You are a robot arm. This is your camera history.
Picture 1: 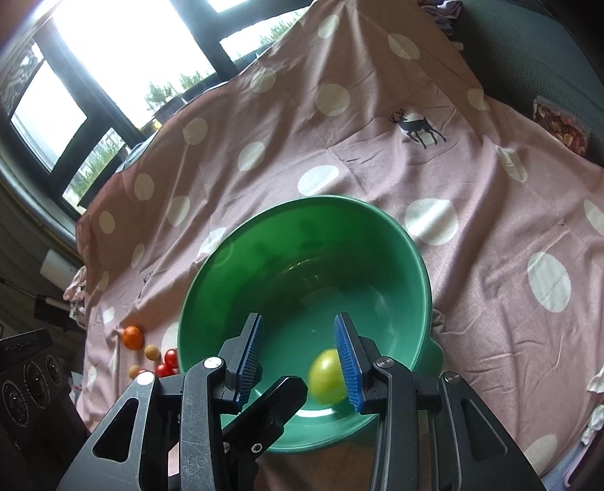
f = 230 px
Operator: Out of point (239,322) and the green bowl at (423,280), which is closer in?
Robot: The green bowl at (423,280)
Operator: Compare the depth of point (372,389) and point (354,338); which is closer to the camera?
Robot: Point (372,389)
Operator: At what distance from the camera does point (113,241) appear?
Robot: 52.9 cm
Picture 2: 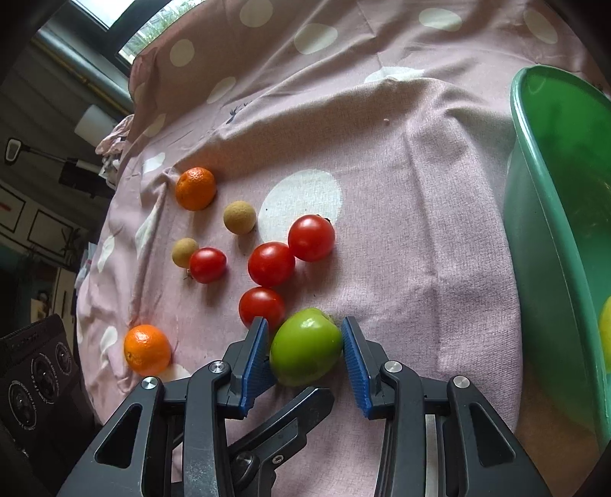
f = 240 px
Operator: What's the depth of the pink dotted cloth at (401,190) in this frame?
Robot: 12.9 cm
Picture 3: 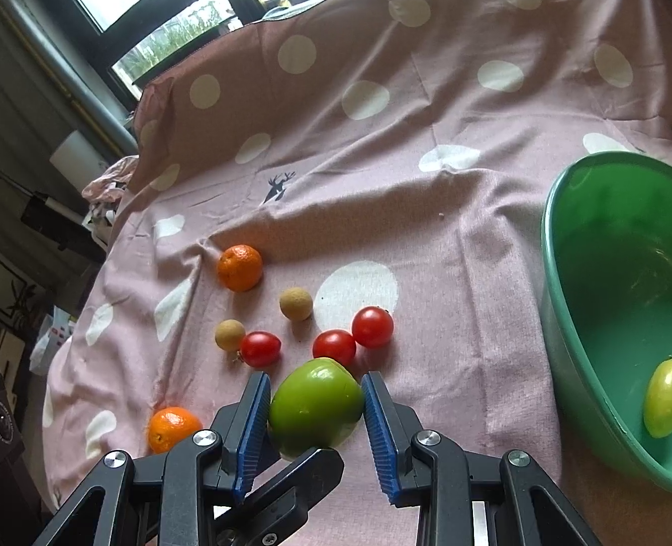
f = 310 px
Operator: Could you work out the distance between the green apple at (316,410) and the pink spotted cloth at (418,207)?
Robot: 19.5 cm
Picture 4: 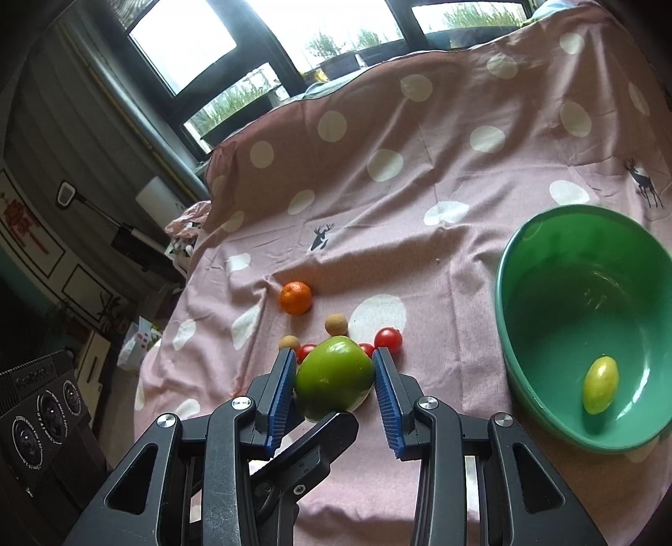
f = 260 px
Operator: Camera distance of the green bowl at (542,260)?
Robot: 19.3 cm
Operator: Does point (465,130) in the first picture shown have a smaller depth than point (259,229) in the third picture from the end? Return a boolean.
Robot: False
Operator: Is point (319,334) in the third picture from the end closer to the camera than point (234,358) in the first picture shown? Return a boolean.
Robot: False
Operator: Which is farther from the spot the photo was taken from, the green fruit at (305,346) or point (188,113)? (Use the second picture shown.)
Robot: Point (188,113)
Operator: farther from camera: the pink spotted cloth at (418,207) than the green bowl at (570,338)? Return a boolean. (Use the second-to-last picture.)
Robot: True
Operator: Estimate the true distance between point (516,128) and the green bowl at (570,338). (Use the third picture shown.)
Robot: 29.6 cm
